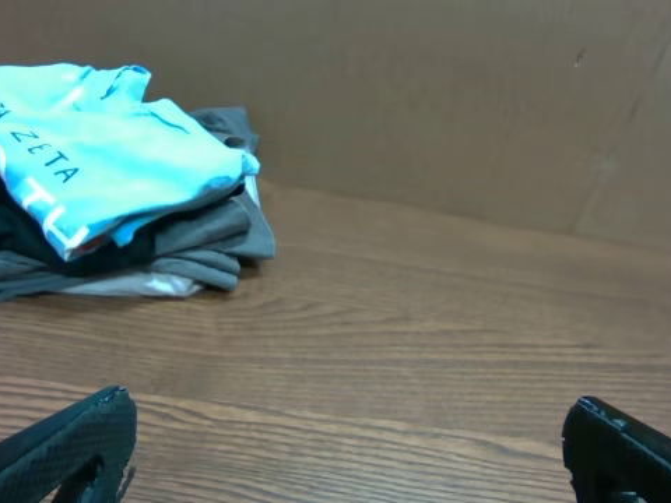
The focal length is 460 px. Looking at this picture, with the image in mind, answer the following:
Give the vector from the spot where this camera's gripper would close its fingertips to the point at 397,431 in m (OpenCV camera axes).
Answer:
(0.039, 0.086, 0.205)

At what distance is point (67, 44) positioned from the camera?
20.57 inches

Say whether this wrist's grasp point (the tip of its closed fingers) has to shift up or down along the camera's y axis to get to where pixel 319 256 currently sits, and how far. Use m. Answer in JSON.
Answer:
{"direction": "up", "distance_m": 0.029}

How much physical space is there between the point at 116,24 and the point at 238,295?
1.153 feet

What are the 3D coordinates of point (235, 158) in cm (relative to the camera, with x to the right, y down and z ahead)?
(-7.8, -7.3, 36.2)

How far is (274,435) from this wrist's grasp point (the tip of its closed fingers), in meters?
0.21

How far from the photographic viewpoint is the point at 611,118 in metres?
0.56

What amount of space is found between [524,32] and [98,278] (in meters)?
0.50

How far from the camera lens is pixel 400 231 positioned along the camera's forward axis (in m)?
0.55

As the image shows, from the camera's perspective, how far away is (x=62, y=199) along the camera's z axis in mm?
310

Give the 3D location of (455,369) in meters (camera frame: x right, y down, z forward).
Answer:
(0.096, 0.095, 0.359)

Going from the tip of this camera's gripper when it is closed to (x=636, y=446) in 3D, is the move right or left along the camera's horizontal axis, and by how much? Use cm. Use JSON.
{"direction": "right", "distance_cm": 4.6}

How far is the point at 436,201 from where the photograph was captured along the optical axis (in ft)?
2.03

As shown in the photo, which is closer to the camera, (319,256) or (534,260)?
(319,256)

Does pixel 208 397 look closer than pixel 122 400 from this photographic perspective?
No

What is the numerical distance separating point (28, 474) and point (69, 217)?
276 millimetres

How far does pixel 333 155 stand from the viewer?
0.59m

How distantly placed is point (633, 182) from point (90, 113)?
64.6 centimetres

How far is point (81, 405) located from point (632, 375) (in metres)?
0.45

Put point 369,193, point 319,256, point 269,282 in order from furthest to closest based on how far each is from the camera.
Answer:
point 369,193 > point 319,256 > point 269,282

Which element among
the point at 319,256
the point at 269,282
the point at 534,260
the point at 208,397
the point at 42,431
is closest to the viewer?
the point at 42,431

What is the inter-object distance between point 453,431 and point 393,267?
0.658ft

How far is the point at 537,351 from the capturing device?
397mm

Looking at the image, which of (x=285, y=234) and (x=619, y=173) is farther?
(x=619, y=173)

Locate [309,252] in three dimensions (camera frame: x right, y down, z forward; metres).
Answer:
(-0.026, 0.001, 0.474)

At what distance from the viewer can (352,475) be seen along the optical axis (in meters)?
0.27

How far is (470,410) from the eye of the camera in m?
0.33
